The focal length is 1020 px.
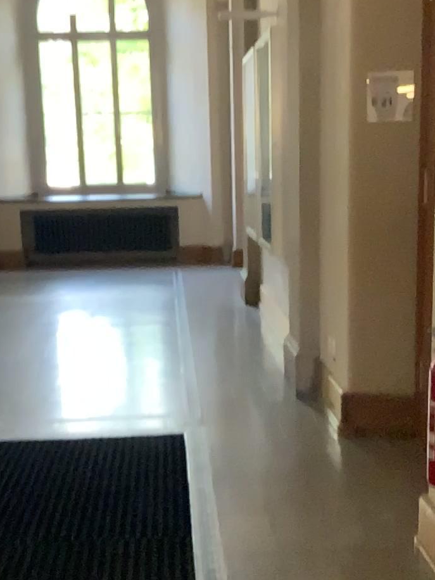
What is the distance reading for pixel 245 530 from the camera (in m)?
3.71

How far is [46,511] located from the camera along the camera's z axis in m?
3.96

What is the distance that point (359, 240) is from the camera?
4.89 meters

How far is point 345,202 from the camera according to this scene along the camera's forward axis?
484 centimetres

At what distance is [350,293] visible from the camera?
4.86 meters

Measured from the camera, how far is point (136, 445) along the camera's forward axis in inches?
187

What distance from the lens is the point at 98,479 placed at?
14.2 feet

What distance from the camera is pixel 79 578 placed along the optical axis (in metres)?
3.34
